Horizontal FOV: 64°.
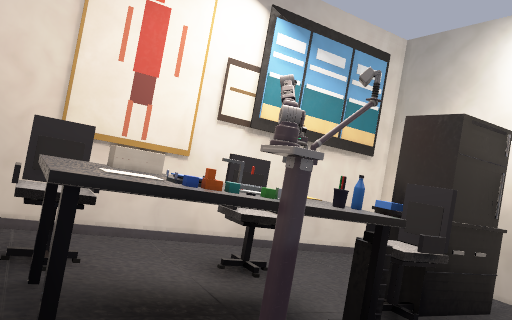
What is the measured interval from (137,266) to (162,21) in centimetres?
240.7

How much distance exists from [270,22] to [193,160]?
179.9cm

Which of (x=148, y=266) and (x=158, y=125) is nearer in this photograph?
(x=148, y=266)

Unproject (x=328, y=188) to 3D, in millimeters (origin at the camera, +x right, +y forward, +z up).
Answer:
(940, 5325, -370)

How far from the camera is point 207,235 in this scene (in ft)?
14.725

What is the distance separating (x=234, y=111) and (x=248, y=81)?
383mm

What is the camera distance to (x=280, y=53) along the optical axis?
475.0 cm

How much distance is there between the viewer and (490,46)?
4.764 metres

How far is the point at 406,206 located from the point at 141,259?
2193 millimetres

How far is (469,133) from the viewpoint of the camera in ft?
10.803

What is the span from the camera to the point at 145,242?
3994 mm

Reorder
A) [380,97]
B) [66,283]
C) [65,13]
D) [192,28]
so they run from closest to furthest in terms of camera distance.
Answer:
[66,283], [65,13], [192,28], [380,97]

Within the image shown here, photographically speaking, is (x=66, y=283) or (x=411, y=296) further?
(x=411, y=296)

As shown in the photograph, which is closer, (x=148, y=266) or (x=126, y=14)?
(x=148, y=266)

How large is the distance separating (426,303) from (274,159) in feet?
7.664

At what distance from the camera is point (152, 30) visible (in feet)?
13.330

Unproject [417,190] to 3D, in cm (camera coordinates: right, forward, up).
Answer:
(128.4, 326.4, -24.2)

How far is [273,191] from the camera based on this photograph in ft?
6.928

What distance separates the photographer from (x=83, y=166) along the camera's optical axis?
2.004 metres

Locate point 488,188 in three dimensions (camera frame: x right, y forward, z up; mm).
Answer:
(1962, 3466, -241)

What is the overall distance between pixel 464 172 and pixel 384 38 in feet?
9.676

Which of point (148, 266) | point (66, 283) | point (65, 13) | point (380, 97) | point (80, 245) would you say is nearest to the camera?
point (66, 283)

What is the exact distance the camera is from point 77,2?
3.750m
